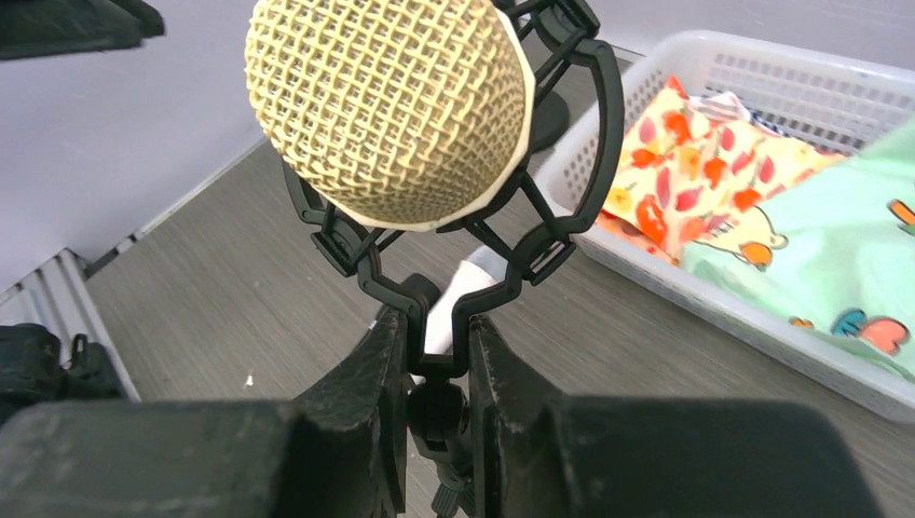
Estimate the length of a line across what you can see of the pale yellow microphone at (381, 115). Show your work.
Physical size ~ 5.4 cm
Edge pixels: (257, 115), (531, 115)
Apparent size = 531 - 257 = 274 px
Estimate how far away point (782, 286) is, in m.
0.34
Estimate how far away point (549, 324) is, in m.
0.44
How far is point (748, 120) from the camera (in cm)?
44.0
